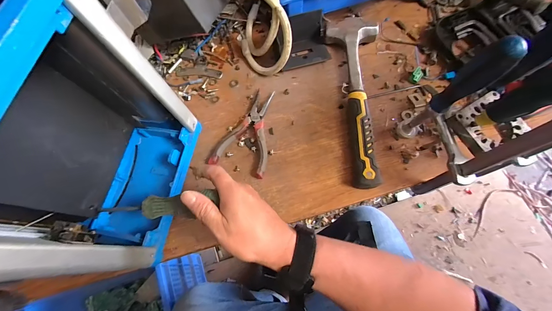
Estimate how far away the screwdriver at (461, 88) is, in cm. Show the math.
Opposite edges: (397, 134), (524, 39)
True size across the line of sight ≈ 19.5 cm
Size in pixels = √((524 - 397)² + (134 - 39)²) = 159 px
Focal length ≈ 250 px
Distance = focal length · true size / size in pixels = 250 · 19.5 / 159 = 30.7 cm
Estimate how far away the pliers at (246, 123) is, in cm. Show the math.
Opposite edges: (274, 92), (208, 163)
True size across the line of sight ≈ 15.9 cm
Size in pixels = √((274 - 208)² + (163 - 92)²) = 97 px
Distance = focal length · true size / size in pixels = 250 · 15.9 / 97 = 41.0 cm
